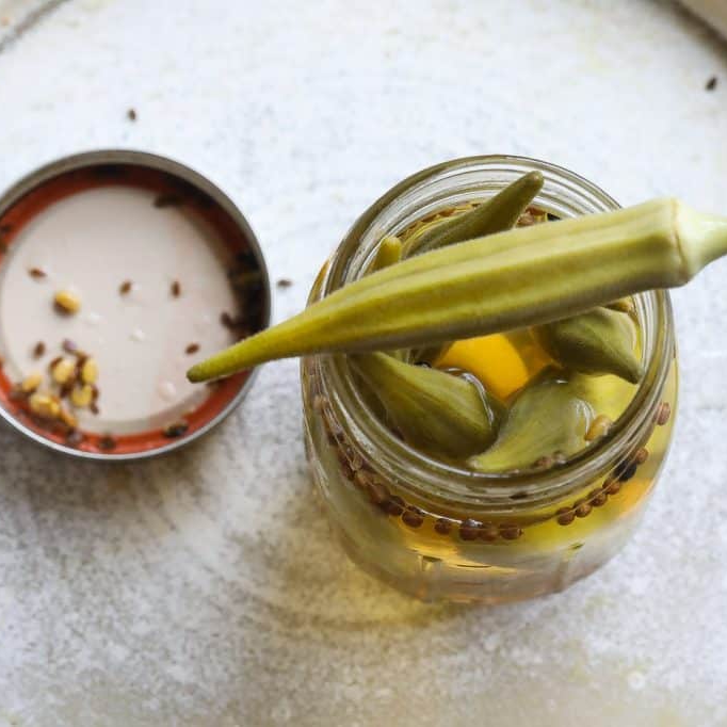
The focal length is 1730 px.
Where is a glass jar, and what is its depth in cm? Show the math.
Pixel: (463, 503)
Edges: (456, 160), (496, 601)
Size in pixels = √((496 − 456)² + (601 − 160)²) = 443 px
Physical size ≈ 9.0 cm
Distance = focal length × physical size / size in pixels = 1730 × 9.0 / 443 = 35.1 cm
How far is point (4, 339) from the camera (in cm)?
43.2
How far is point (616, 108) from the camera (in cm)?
45.3
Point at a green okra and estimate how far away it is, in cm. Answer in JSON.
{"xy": [498, 281], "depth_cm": 33.0}
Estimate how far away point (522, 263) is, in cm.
32.9
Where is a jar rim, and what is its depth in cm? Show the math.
Pixel: (441, 469)
Edges: (419, 172), (553, 496)
Size in pixels = √((553 − 419)² + (496 − 172)²) = 351 px
Physical size ≈ 6.7 cm
Distance = focal length × physical size / size in pixels = 1730 × 6.7 / 351 = 33.0 cm
